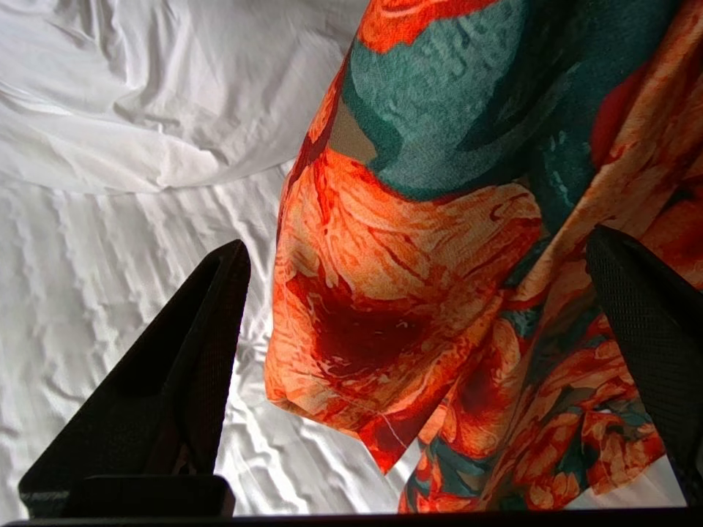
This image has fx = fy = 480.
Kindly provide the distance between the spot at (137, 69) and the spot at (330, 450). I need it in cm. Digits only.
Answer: 63.2
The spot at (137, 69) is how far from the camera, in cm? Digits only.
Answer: 74.6
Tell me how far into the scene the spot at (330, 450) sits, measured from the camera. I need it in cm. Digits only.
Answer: 55.8
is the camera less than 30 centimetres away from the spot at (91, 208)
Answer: no
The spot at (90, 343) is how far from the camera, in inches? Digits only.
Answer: 26.3
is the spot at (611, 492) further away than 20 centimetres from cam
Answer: yes
